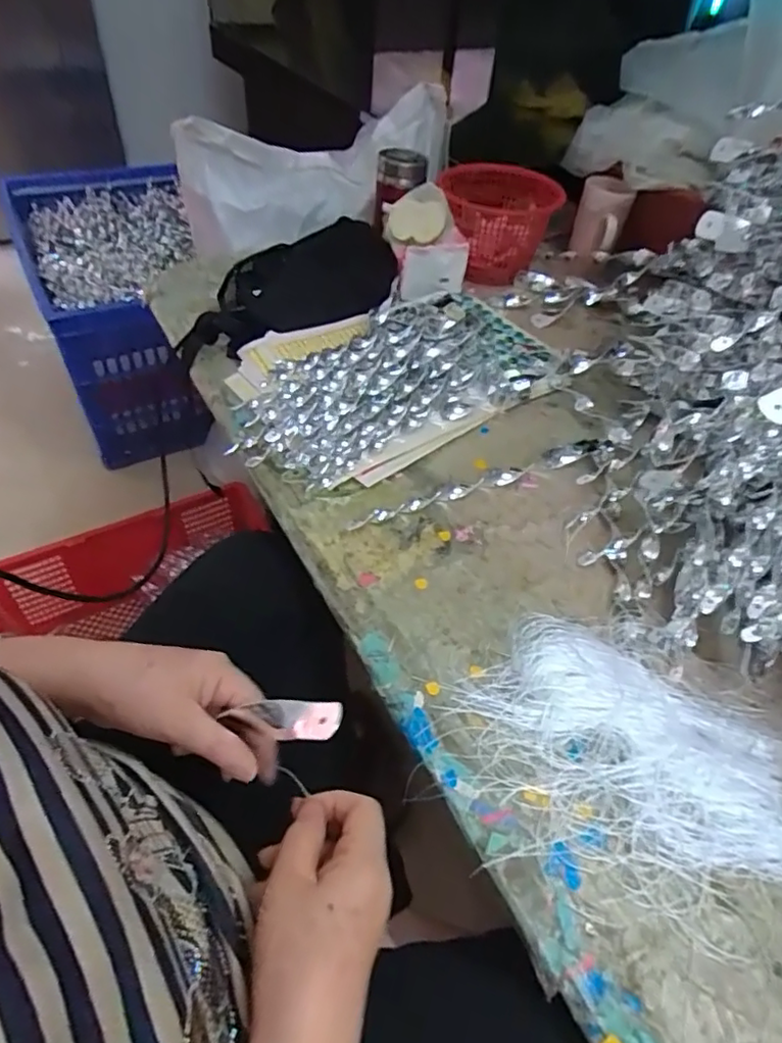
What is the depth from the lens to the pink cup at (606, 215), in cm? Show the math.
Opposite edges: (612, 176), (590, 256)
Physical span across the view ≈ 13.2 cm
Span in the image = √((612 − 590)² + (256 − 176)²) = 83 px
Focal length ≈ 600 px
Distance = focal length × physical span ÷ span in the image = 600 × 13.2 ÷ 83 = 95.4 cm
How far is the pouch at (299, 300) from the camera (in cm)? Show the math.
Opposite edges: (175, 349), (395, 257)
Physical span across the view ≈ 31.3 cm
Span in the image = √((395 − 175)² + (349 − 257)²) = 238 px
Distance = focal length × physical span ÷ span in the image = 600 × 31.3 ÷ 238 = 78.9 cm
